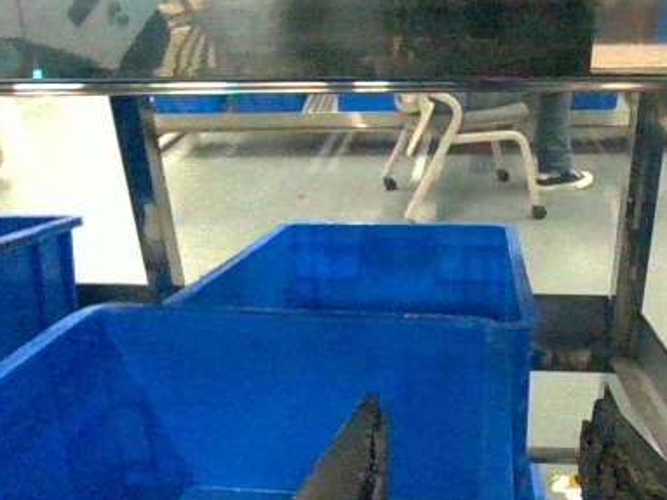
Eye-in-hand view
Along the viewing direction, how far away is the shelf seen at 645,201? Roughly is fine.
Roughly 34 inches.
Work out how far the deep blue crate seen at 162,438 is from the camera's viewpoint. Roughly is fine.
Roughly 23 inches.
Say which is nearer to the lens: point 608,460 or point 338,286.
Point 608,460.
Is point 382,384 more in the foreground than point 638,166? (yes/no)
Yes.
